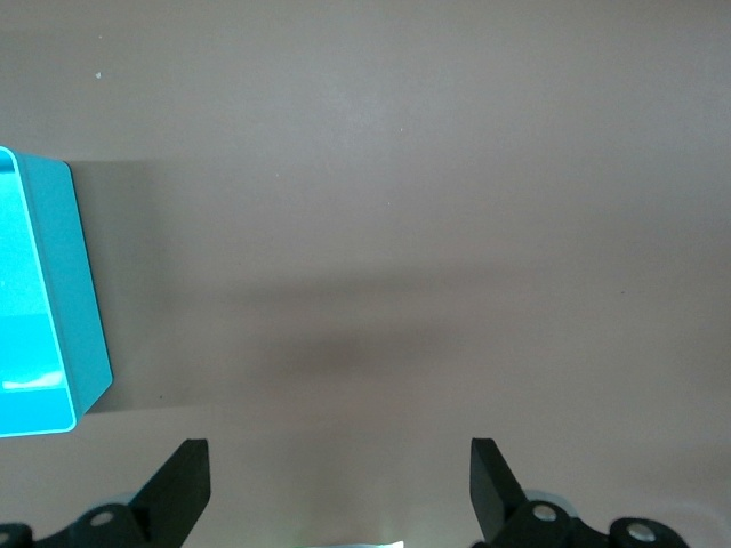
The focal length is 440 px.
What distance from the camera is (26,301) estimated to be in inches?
22.32

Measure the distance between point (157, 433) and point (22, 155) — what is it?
391 mm

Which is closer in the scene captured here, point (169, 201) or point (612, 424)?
point (169, 201)

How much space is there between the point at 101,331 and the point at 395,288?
0.391 meters

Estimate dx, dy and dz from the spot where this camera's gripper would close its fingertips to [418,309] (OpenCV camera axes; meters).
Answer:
(0.077, -0.021, 0.431)

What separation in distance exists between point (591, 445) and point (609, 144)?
43.2cm

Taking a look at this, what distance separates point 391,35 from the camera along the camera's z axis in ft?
1.689

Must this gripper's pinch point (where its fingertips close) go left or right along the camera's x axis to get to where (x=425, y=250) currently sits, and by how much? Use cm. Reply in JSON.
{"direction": "right", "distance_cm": 8.4}

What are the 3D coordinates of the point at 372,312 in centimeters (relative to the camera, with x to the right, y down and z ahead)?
(0.5, 4.5, 59.4)

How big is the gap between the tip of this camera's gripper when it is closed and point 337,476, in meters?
0.539

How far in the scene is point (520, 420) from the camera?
640 mm

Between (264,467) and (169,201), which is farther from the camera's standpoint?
(264,467)

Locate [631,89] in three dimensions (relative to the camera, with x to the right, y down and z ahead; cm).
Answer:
(32.2, -23.3, 53.8)

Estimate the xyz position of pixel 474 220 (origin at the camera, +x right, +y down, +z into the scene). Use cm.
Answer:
(13.6, -7.5, 57.0)

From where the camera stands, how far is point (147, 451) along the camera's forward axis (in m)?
0.630

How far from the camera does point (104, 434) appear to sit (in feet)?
2.039

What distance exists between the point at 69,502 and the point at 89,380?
0.253m

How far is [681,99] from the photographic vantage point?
0.544 meters

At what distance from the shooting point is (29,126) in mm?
523

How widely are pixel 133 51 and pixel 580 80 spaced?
1.747 ft

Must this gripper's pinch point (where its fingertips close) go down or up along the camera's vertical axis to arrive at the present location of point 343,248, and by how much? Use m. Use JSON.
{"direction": "up", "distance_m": 0.102}

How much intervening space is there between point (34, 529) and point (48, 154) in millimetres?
546

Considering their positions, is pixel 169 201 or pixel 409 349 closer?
pixel 169 201

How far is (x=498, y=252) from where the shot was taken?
0.581 metres

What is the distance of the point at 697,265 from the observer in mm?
595
